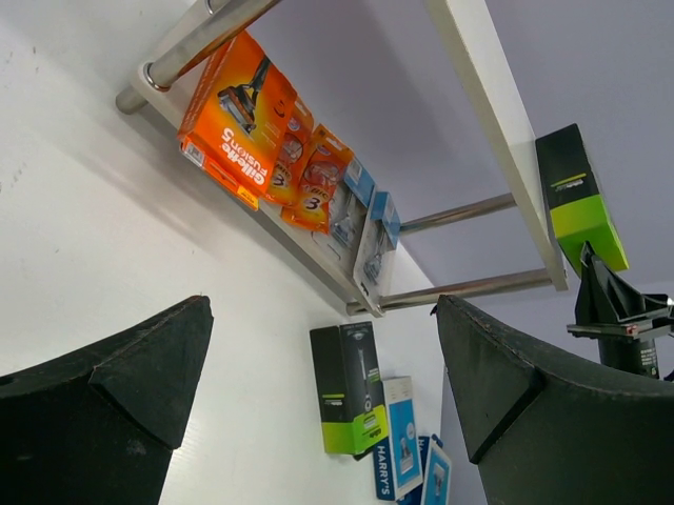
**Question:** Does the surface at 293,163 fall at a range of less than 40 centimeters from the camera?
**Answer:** no

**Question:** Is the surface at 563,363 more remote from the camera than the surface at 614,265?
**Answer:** no

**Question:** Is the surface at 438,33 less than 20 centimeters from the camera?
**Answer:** no

